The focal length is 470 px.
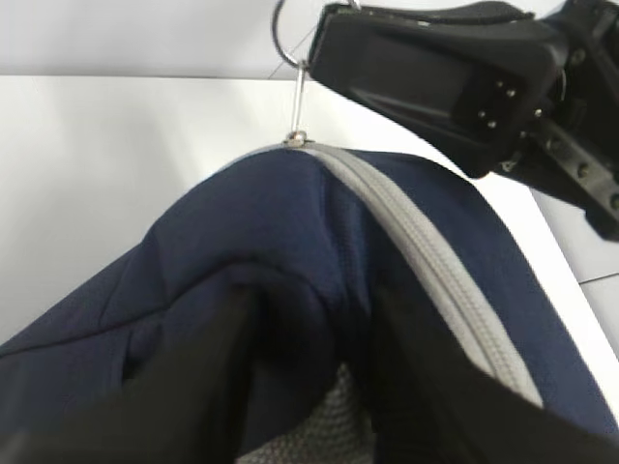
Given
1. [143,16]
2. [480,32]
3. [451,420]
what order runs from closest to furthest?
[451,420], [480,32], [143,16]

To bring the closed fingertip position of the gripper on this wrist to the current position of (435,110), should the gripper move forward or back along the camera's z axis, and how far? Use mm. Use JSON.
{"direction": "forward", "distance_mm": 52}

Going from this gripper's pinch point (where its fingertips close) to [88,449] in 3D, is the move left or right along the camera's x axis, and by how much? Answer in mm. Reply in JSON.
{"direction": "left", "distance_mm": 26}

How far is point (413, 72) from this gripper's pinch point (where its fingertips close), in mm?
100

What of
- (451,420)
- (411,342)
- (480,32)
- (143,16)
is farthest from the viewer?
(143,16)

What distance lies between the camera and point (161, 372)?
0.076 metres

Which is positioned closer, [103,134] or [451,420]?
[451,420]

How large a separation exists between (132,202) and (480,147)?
0.763ft

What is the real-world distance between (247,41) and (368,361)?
351 millimetres

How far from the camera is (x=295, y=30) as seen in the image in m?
0.419

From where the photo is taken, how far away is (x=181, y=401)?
67mm

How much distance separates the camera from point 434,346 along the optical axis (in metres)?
0.088

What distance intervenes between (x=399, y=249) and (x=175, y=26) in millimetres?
300

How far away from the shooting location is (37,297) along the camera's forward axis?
26.3cm

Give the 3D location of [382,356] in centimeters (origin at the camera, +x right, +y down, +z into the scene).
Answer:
(1.6, 3.0, 10.4)

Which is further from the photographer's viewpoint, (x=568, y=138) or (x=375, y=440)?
(x=568, y=138)

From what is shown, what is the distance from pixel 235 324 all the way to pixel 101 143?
0.271 metres

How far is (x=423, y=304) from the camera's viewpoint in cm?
10.5

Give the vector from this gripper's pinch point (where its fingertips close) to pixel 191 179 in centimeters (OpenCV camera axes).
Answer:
(-9.1, -5.9, 23.7)

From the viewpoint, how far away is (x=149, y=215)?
32.4 cm

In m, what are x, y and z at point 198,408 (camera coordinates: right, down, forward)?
(-0.015, 0.026, 0.065)

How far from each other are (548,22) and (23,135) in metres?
0.289

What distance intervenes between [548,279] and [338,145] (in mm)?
372

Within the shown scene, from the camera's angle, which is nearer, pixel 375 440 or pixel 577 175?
pixel 375 440

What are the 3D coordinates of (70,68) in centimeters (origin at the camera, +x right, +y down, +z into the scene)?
(-16.5, -10.2, 33.1)

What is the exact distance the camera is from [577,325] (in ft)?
2.116

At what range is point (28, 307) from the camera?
0.258 metres
